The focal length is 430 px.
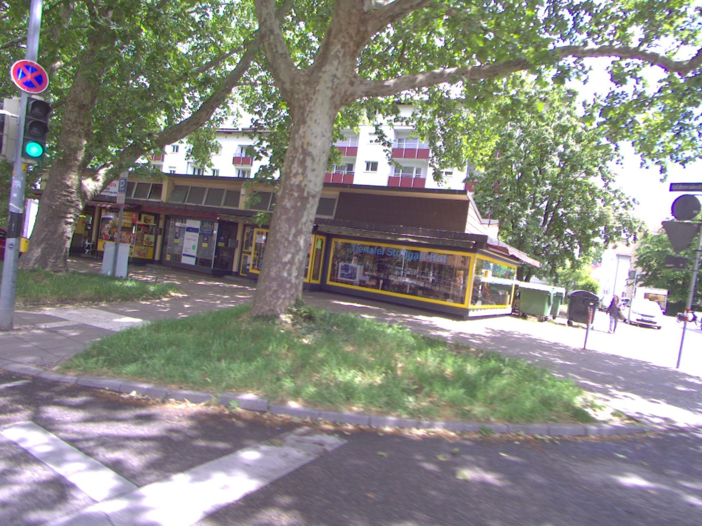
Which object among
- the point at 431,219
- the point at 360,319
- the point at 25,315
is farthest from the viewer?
the point at 431,219

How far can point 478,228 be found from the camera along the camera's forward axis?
16294 millimetres

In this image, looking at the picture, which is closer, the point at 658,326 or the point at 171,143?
the point at 171,143

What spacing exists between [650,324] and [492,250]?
16.3 m

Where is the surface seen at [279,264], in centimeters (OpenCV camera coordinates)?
(-114, 3, 695)

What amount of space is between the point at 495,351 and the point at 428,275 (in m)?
8.13

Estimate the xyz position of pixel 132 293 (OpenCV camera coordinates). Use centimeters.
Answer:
(-489, 66, 979)

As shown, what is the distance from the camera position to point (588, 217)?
2175 centimetres

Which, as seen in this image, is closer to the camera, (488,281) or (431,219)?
(431,219)

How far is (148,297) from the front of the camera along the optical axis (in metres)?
10.00

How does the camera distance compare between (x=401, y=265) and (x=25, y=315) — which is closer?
(x=25, y=315)

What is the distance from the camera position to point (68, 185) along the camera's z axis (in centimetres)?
1010

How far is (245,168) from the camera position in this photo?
2084 inches

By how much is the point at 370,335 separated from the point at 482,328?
20.9ft

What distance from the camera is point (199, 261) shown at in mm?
19677

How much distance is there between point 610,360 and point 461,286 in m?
4.62

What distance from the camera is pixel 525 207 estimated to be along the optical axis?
23.5m

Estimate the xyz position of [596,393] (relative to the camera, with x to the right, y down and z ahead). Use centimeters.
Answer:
(387, 197, 667)

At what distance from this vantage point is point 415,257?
14126 millimetres

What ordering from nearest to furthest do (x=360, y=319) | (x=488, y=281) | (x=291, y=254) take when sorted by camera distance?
(x=291, y=254)
(x=360, y=319)
(x=488, y=281)

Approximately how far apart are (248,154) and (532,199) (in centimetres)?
2193

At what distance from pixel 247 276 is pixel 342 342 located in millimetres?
12087

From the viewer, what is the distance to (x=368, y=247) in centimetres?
1508
